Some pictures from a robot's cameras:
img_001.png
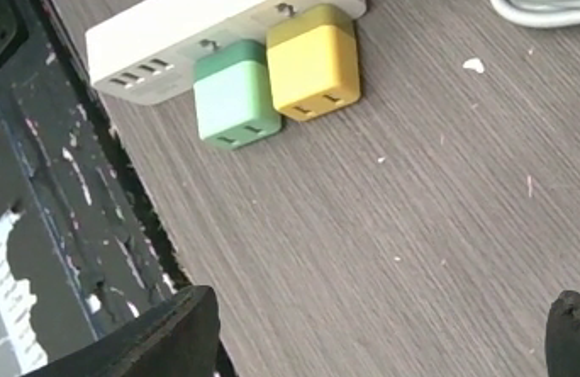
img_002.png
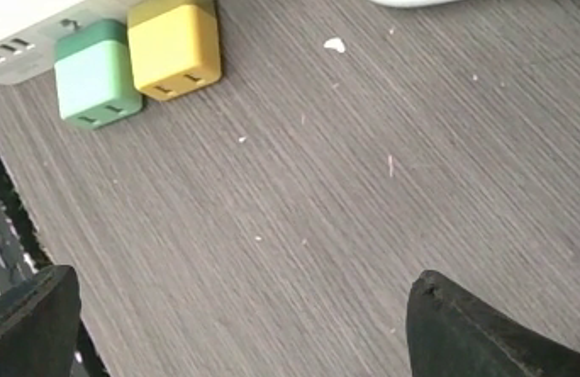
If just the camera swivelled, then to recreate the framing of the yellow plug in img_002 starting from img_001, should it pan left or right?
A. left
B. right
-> B. right
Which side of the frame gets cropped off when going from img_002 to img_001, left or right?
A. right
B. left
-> A. right
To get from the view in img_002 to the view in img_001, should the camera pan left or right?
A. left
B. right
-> A. left
